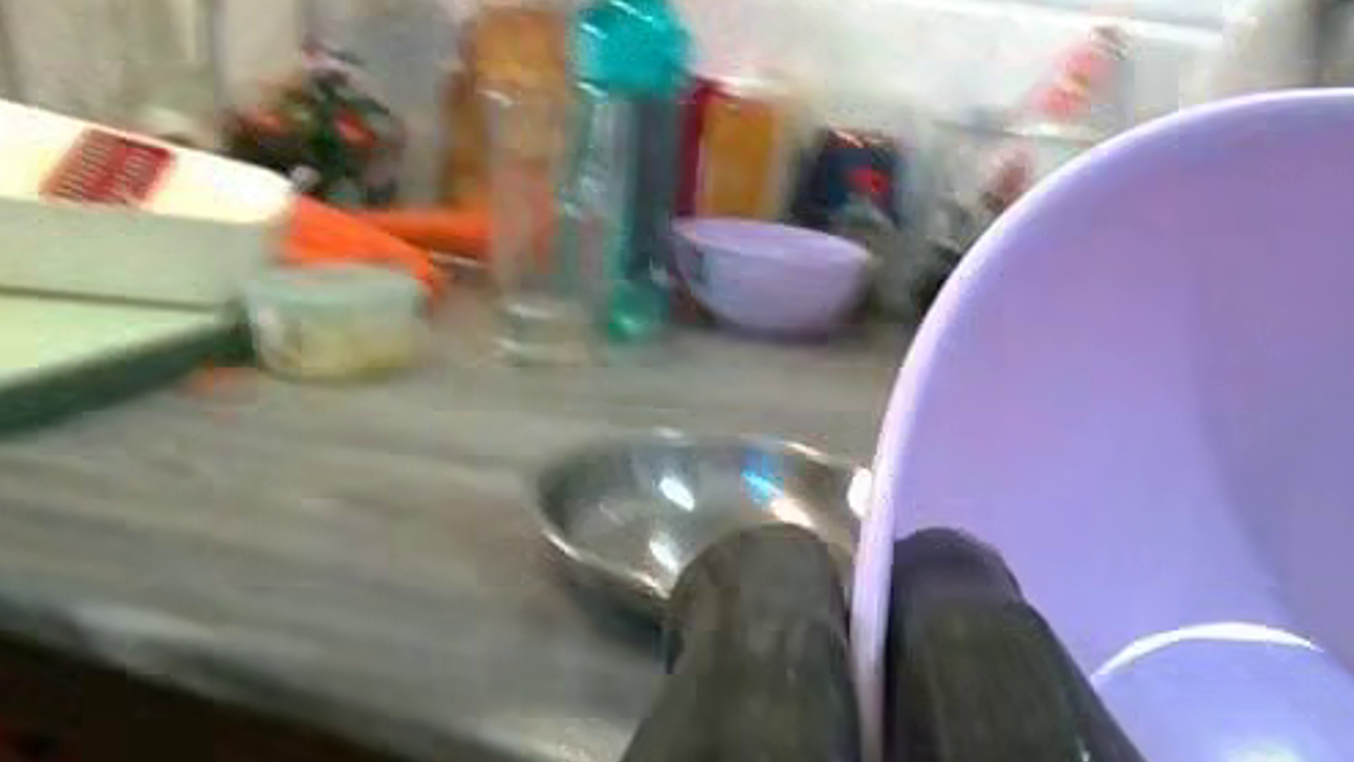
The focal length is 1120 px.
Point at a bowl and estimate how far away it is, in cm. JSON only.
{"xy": [774, 280], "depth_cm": 75.1}
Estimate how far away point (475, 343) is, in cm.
66.8
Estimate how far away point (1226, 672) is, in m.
0.14
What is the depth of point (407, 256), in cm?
75.1
